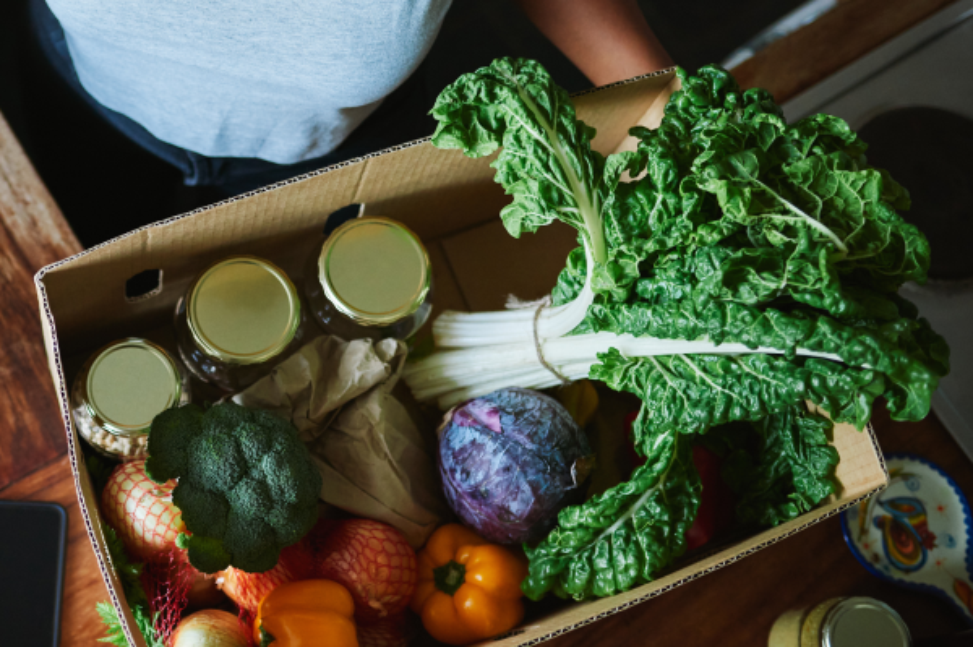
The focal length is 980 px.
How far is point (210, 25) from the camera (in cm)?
64.2
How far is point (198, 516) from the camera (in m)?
0.622
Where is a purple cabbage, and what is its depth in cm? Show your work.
Position in the image: (511, 464)
Endpoints: (495, 542), (527, 389)
Size in pixels = √((527 − 495)² + (542 − 389)²) = 156 px
True size ≈ 11.5 cm
Depth = focal length × true size / size in pixels = 980 × 11.5 / 156 = 72.2 cm
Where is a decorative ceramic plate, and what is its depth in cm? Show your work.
Position in the image: (917, 532)
Endpoints: (886, 456), (972, 623)
Size in pixels = √((972 − 886)² + (623 − 456)²) = 188 px
True size ≈ 15.1 cm
Depth = focal length × true size / size in pixels = 980 × 15.1 / 188 = 78.7 cm
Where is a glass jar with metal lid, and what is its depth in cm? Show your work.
Position in the image: (237, 321)
Endpoints: (197, 377), (279, 268)
Size in pixels = √((279 − 197)² + (377 − 268)²) = 136 px
True size ≈ 9.5 cm
Depth = focal length × true size / size in pixels = 980 × 9.5 / 136 = 68.5 cm
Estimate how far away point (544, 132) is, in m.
0.636
